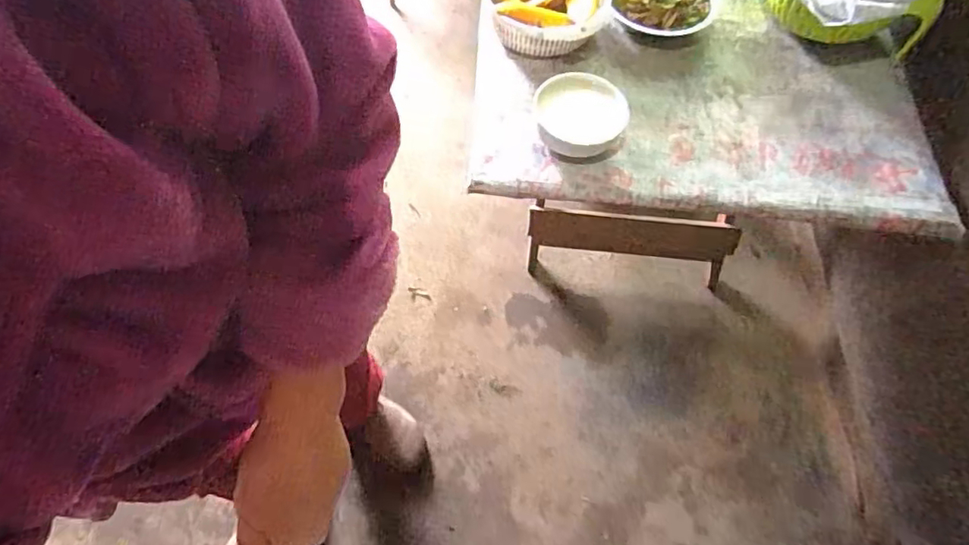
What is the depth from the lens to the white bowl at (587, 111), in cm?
88.9
